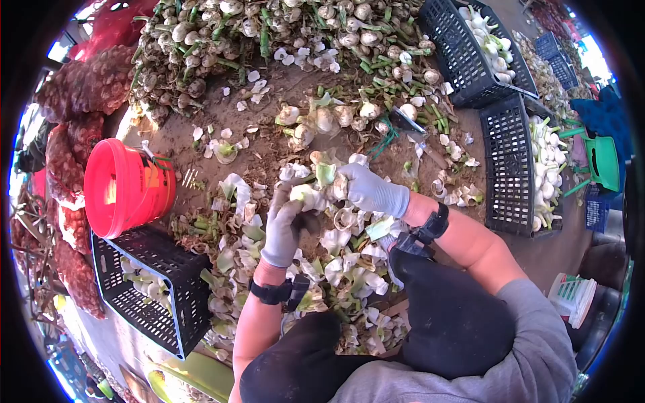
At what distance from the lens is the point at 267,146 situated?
1.708 ft

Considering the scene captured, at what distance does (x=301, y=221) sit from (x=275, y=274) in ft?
0.35

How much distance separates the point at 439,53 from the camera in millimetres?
445

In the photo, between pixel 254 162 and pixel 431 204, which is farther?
pixel 254 162

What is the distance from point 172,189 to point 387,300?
0.74 metres

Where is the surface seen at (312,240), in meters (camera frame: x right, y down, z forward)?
(-0.034, 0.084, 0.551)

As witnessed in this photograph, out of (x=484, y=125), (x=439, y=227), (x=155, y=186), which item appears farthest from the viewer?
(x=484, y=125)

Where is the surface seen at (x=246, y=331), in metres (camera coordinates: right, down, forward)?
(-0.132, 0.206, 0.284)

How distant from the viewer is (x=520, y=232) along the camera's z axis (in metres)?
0.38

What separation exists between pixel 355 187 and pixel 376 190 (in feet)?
0.10

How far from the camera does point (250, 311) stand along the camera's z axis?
0.29 metres

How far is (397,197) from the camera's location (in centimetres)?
28.9

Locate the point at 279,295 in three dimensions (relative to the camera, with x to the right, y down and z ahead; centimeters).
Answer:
(-7.7, 14.5, 31.9)

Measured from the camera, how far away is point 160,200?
445mm

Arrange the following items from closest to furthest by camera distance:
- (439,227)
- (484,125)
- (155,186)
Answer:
(439,227) → (155,186) → (484,125)

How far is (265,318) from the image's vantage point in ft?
0.96

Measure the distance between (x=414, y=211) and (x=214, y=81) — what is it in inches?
25.04

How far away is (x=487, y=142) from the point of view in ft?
1.64

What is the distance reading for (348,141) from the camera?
1.718 feet

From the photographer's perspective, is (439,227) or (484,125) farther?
(484,125)

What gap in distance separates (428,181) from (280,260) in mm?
470

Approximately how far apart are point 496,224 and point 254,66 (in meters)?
0.88

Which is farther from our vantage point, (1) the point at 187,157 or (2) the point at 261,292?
(1) the point at 187,157
